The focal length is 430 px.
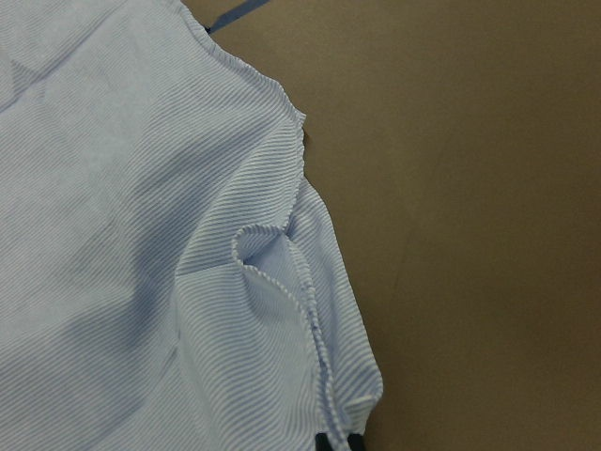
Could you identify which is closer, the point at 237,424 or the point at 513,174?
the point at 237,424

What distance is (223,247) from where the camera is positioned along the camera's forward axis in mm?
225

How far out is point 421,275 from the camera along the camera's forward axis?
0.26 metres

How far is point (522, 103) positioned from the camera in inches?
11.03

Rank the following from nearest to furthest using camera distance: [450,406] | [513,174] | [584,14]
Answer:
1. [450,406]
2. [513,174]
3. [584,14]

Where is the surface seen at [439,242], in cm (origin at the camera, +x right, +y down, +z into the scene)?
(8.2, 1.1, 26.1)

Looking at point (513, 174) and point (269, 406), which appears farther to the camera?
point (513, 174)

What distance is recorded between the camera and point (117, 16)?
31.1 cm

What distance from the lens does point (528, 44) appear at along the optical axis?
0.29 m

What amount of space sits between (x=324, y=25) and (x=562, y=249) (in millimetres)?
217

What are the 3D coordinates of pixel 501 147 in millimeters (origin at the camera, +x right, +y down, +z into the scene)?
(126, -48, 273)

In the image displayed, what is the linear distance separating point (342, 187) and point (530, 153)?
11.8cm

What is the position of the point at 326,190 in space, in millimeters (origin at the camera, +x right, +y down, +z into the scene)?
(16, -21, 275)

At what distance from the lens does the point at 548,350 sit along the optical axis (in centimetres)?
24.1

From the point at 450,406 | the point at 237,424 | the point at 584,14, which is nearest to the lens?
the point at 237,424

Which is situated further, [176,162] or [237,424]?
[176,162]

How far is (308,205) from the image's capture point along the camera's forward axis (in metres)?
0.26

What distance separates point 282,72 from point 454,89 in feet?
0.39

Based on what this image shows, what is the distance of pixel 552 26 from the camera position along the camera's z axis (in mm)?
291

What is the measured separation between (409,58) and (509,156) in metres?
0.09

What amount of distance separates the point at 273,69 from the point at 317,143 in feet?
0.22

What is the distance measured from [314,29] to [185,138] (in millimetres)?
131

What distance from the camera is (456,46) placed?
29.7 centimetres
